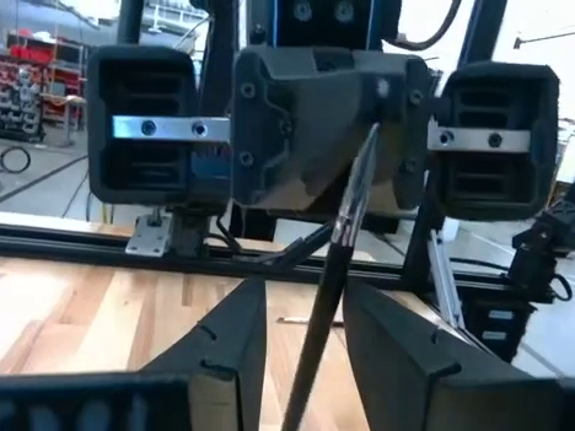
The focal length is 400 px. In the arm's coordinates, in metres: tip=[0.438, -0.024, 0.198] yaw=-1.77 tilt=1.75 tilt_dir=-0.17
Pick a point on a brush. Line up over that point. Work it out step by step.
Brush: pixel (331, 265)
Spot straight below the gripper: (309, 300)
Error right in the picture: about 0.005 m
Error up in the picture: about 0.001 m
Picture right, in the arm's axes = (cos(yaw), sin(yaw)) = (cos(-1.77), sin(-1.77)) = (-0.198, -0.980)
Picture up, in the arm's axes = (-sin(yaw), cos(yaw)) = (0.980, -0.198)
Move = error right * picture right + error up * picture up = 0.005 * (-0.198, -0.980) + 0.001 * (0.980, -0.198) = (0.000, -0.005) m
New position = tip + move = (0.438, -0.024) + (0.000, -0.005) = (0.438, -0.029) m
Distance to move = sqrt(0.000^2 + (-0.005)^2) = 0.005 m
Lined up before moving (within 0.02 m)? 0.005 < 0.02, so yes
